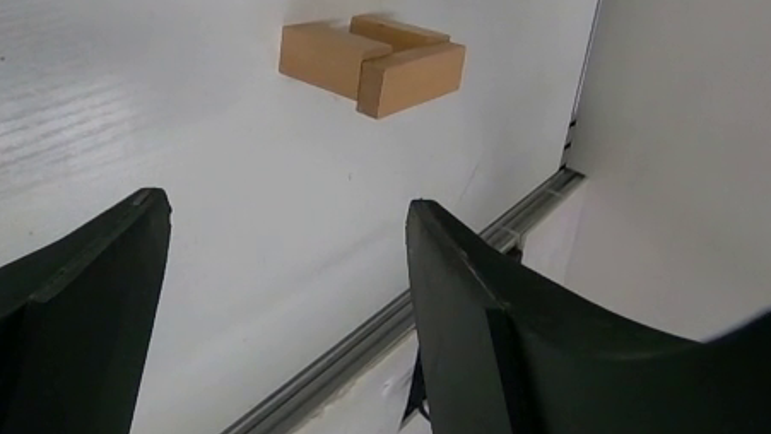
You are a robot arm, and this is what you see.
The long tan wooden block near (407, 79) sits 0.181 metres from the gripper's fingertips.
